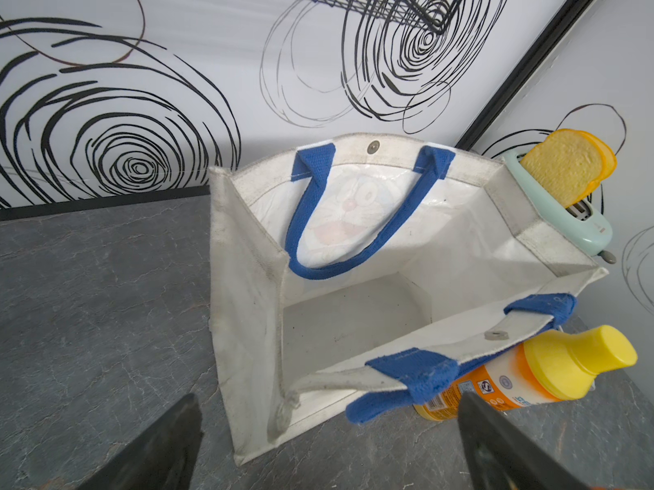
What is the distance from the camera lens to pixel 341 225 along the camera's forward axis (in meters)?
0.336

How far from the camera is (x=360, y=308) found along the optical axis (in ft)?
1.366

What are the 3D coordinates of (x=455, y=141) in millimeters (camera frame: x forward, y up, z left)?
(750, 266, -353)

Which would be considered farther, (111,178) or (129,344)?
(111,178)

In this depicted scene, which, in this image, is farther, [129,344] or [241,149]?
[241,149]

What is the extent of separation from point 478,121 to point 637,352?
58.6cm

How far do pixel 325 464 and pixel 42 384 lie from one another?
29.6 cm

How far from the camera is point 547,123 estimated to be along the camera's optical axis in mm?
614

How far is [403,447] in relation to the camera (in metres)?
0.337

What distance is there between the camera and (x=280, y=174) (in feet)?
0.694

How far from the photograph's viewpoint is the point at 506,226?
0.990 feet

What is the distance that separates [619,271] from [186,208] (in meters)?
0.834

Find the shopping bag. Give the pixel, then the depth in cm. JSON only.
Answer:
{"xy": [427, 238], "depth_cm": 39.1}

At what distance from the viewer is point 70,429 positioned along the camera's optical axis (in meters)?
0.256

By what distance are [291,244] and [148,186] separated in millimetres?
307

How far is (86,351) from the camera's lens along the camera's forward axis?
29.1 cm

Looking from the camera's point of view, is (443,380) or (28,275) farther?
(28,275)

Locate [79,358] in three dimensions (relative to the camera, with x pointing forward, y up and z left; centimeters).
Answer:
(28.7, -11.1, 25.8)
